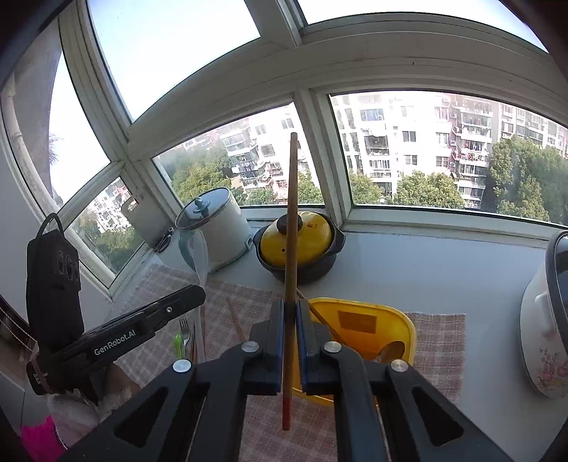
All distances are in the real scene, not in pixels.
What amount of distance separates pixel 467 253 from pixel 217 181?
0.72 m

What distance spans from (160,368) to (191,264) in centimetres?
26.6

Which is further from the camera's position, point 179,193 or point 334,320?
point 179,193

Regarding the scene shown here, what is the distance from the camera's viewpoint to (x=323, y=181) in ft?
1.51

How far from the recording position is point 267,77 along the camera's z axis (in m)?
0.30

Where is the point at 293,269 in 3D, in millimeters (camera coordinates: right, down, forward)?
(4, 13, 131)

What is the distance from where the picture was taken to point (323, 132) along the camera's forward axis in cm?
38.2

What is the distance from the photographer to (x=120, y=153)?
601 millimetres

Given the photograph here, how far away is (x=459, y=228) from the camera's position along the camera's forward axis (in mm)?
385

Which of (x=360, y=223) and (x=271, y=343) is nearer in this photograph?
(x=271, y=343)

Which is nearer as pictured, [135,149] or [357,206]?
[357,206]

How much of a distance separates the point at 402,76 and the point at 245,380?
40.1cm

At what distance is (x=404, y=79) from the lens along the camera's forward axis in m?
0.23

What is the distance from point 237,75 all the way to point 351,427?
18.74 inches

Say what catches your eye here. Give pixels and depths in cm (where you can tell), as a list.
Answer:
- yellow tray (408,327): 18.7 cm
- wooden spoon (391,350): 21.1 cm
- long wooden chopstick (292,213)
- floral rice cooker (547,320)

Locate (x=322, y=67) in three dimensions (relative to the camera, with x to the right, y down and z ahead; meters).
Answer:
(0.059, -0.289, 0.259)

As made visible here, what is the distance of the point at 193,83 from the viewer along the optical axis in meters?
0.35

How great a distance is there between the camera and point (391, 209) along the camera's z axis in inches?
18.94
